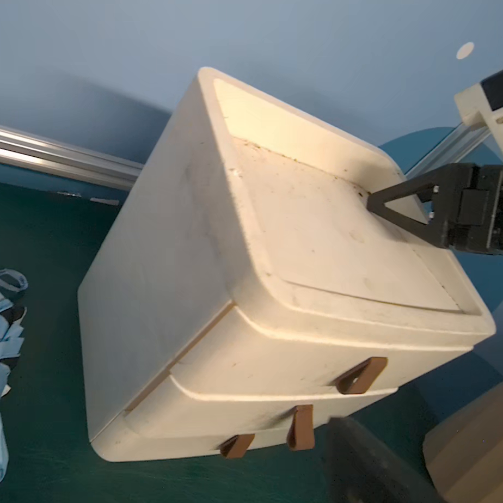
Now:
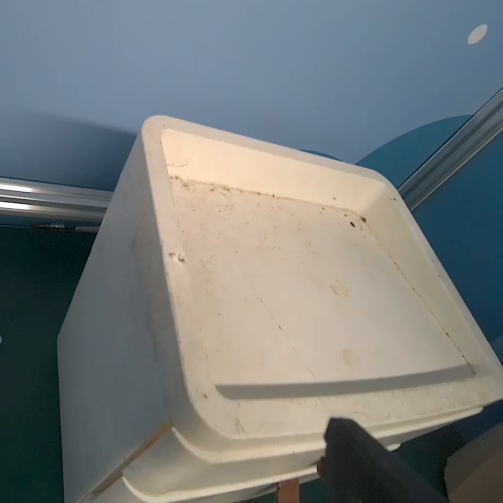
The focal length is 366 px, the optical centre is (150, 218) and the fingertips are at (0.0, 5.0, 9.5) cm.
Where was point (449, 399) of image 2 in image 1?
[451, 324]
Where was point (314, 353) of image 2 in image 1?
[341, 274]
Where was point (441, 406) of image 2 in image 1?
[446, 328]
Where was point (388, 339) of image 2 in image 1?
[397, 279]
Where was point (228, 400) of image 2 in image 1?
[285, 282]
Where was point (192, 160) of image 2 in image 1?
[233, 113]
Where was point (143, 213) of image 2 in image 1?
[200, 141]
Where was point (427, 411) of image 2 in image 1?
[435, 328]
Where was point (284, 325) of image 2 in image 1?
[316, 250]
